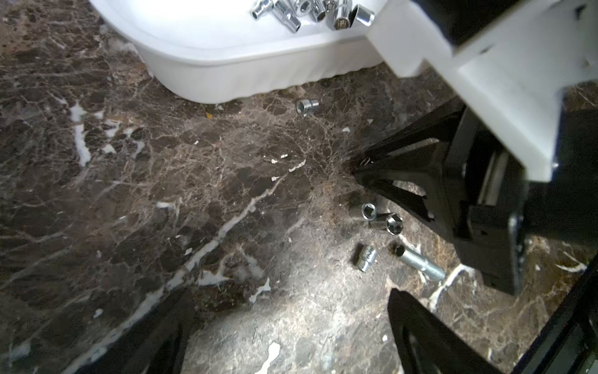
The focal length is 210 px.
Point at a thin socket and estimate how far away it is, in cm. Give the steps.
Pixel: (410, 256)
Endpoints: (395, 248), (445, 277)
Apparent span = √((445 − 395)² + (277 − 248)²) = 58 px
Actual span ≈ 5.1 cm
Distance = focal length × actual span ÷ apparent span = 210 × 5.1 ÷ 58 = 18.5 cm
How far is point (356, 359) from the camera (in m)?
0.155
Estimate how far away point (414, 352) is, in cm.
8.4
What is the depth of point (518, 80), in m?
0.064
